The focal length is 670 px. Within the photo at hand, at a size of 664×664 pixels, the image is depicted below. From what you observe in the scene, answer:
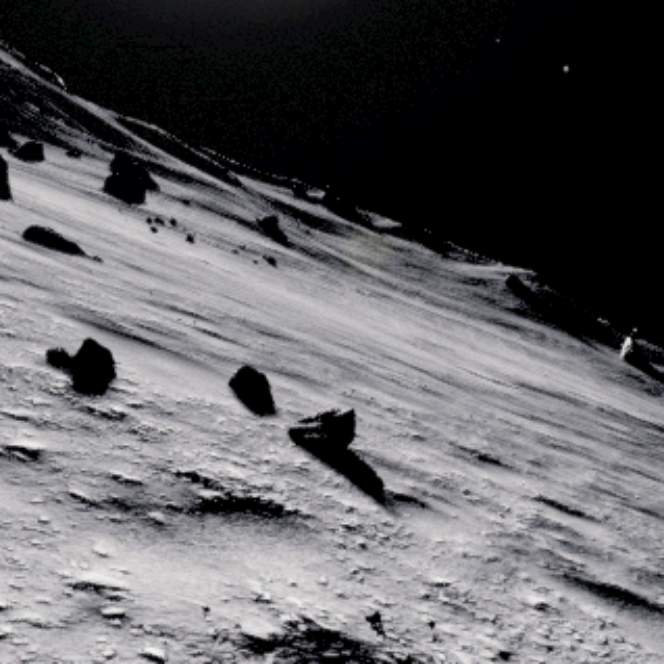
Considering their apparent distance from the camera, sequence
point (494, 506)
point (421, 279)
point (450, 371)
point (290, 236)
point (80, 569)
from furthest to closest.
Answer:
1. point (421, 279)
2. point (290, 236)
3. point (450, 371)
4. point (494, 506)
5. point (80, 569)

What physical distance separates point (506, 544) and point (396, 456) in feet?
4.43

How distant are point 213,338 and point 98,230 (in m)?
9.68

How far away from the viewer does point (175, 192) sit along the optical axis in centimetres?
4897

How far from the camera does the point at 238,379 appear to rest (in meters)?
5.15

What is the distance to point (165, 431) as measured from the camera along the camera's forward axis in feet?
11.4

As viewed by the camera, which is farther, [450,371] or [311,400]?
[450,371]

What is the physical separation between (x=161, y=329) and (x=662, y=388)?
6573 cm

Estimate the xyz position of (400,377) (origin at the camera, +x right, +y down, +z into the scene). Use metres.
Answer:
(1.16, 0.78, 10.69)

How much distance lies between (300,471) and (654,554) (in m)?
3.31

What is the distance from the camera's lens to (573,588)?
342 centimetres

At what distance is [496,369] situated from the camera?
2090cm

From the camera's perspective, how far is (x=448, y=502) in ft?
13.8

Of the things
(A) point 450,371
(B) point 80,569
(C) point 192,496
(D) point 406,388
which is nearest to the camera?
(B) point 80,569

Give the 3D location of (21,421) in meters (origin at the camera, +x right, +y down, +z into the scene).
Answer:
(-1.26, 0.39, 2.90)

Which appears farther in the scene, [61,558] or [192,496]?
[192,496]

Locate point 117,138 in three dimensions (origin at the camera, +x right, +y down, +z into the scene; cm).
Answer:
(-1968, -1780, 6735)

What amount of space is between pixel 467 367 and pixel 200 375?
45.1 ft

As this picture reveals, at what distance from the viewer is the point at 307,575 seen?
7.92ft

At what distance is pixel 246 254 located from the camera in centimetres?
2717

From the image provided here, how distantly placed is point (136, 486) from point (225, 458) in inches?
30.5

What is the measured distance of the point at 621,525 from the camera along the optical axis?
18.9 feet
